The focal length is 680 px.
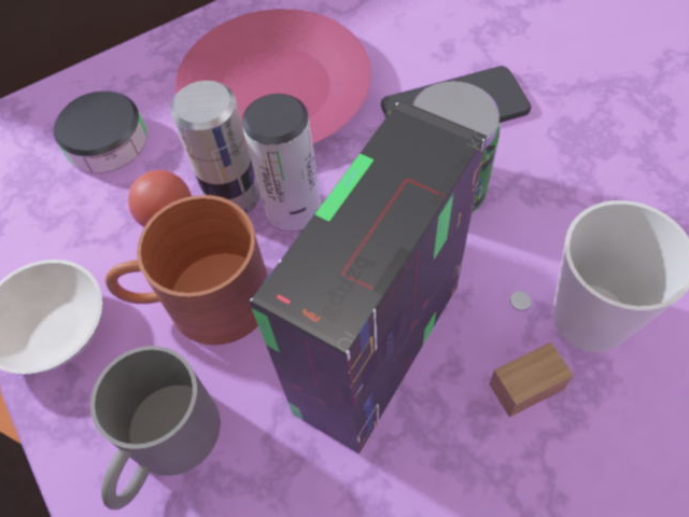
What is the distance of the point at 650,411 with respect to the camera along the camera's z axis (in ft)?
1.77

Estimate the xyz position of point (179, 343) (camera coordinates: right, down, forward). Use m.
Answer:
(-0.142, 0.073, 0.590)

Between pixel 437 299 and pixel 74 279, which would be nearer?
pixel 437 299

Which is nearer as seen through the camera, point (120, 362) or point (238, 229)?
point (120, 362)

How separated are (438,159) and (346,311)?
116 mm

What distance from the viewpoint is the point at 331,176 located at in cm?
67.2

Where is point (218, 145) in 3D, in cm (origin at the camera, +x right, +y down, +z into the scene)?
(-10.3, -9.2, 55.9)

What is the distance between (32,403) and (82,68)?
38.7 centimetres

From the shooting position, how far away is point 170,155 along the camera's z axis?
695 millimetres

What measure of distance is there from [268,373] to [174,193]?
0.18m

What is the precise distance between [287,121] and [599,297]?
10.46 inches

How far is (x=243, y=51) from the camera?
2.482ft

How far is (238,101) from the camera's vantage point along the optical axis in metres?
0.72

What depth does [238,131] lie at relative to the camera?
568mm

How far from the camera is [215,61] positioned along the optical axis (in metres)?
0.74

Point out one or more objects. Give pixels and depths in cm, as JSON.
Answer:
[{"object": "bowl", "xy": [39, 317], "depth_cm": 60.5}, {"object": "block", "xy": [530, 379], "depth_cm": 52.4}, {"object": "mug", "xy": [198, 262], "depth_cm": 62.5}]

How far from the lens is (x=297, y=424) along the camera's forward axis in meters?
0.55
